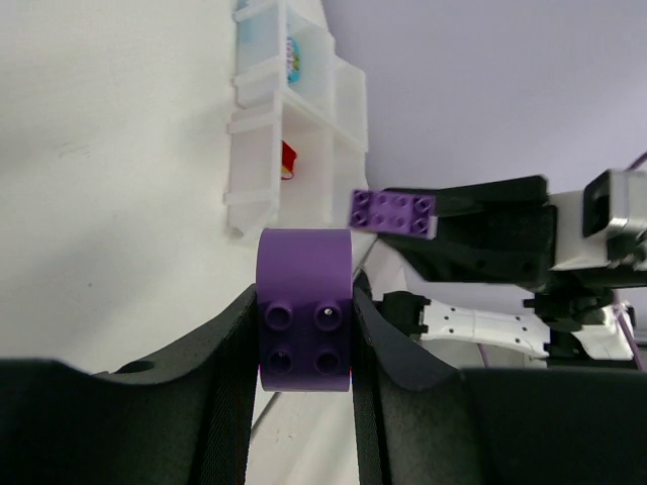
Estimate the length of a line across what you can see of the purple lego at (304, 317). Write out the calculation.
Physical size ≈ 5.4 cm
Opposite edges: (304, 230), (304, 390)
Size in pixels = 390 − 230 = 160 px
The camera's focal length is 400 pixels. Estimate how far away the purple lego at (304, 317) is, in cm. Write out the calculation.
Depth = focal length × physical size ÷ size in pixels = 400 × 5.4 ÷ 160 = 13.5 cm
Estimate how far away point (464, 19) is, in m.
0.66
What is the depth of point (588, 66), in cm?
62.2
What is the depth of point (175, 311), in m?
0.41
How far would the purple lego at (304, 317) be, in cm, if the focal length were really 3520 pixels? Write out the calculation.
Depth = focal length × physical size ÷ size in pixels = 3520 × 5.4 ÷ 160 = 118.8 cm
